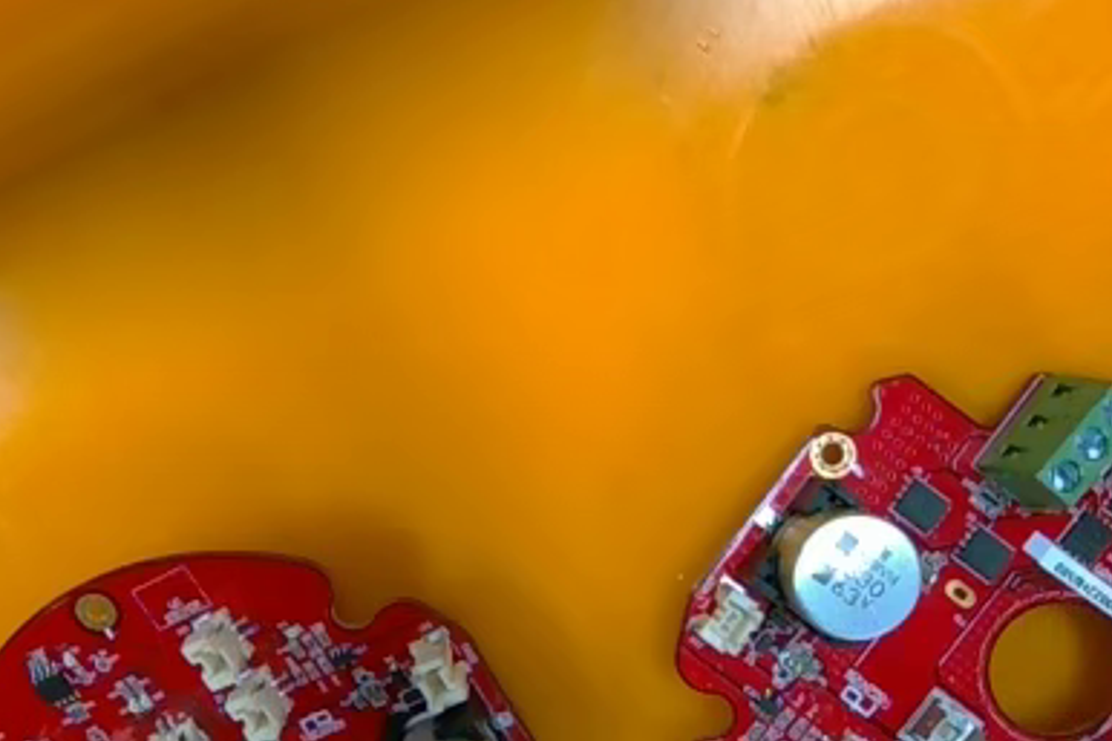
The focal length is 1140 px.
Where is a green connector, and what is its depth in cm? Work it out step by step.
Pixel: (1058, 442)
Edges: (1017, 497), (1105, 383)
Size in pixels = √((1105 - 1017)² + (497 - 383)²) = 144 px
Physical size ≈ 1.7 cm
Depth = focal length · physical size / size in pixels = 1140 · 1.7 / 144 = 13.5 cm
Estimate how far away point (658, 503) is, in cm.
16.4
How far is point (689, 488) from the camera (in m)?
0.163
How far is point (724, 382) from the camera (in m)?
0.158
